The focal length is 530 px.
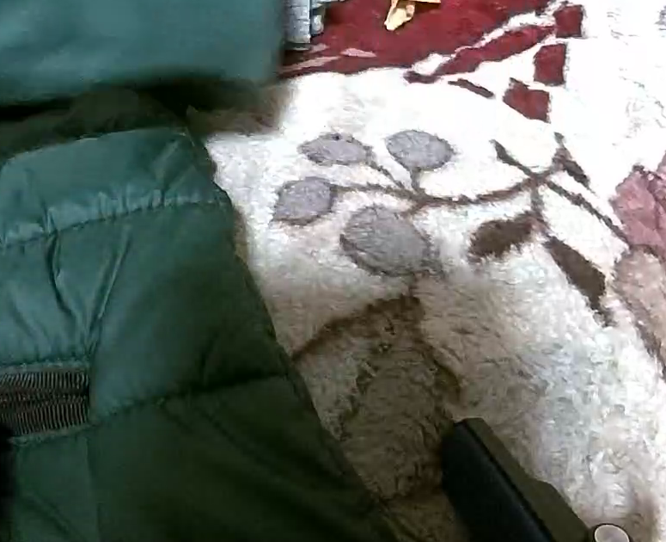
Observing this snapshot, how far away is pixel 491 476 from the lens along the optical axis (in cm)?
8.9

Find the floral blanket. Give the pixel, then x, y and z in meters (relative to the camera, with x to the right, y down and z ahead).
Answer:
(593,267), at (0.083, -0.001, 0.154)

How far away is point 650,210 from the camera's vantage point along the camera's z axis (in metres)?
0.19

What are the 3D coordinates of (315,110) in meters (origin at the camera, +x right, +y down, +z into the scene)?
(-0.005, -0.062, 0.200)

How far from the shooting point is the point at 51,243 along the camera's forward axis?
108 mm

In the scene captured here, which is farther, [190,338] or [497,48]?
[497,48]

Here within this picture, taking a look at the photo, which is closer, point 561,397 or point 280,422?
point 280,422

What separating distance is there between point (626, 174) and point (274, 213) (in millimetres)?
158

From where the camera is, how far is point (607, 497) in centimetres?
10.3

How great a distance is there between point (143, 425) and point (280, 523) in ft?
0.10

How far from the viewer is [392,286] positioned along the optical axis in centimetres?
13.9

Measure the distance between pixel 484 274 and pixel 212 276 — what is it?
0.08 m

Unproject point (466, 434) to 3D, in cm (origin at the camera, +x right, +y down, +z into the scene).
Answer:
(2.7, 3.2, 10.0)

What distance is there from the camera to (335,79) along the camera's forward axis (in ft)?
0.72

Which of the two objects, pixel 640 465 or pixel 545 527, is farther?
pixel 640 465

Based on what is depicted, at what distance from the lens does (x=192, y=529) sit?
76 millimetres

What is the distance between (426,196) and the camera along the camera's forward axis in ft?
0.55

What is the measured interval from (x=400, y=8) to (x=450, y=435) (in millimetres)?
271
